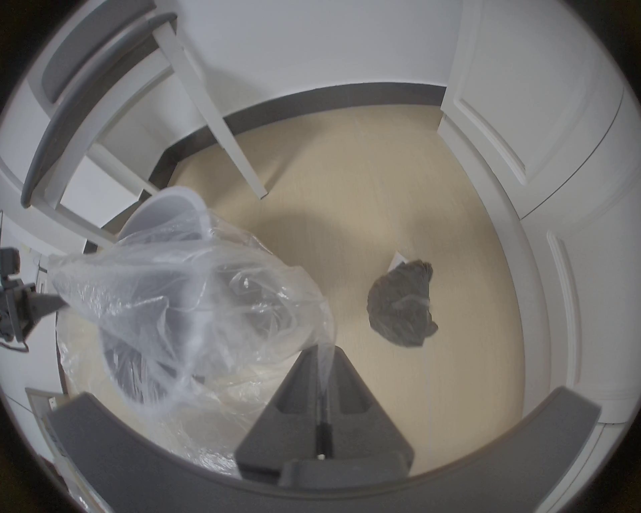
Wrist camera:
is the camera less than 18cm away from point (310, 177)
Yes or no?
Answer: no
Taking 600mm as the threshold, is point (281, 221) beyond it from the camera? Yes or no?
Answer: no
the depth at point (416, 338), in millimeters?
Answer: About 145mm from the camera.
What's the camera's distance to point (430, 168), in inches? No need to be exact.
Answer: About 15in.
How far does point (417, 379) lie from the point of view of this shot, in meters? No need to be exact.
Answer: It's 0.25m away.
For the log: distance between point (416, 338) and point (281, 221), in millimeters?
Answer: I'd say 351mm.
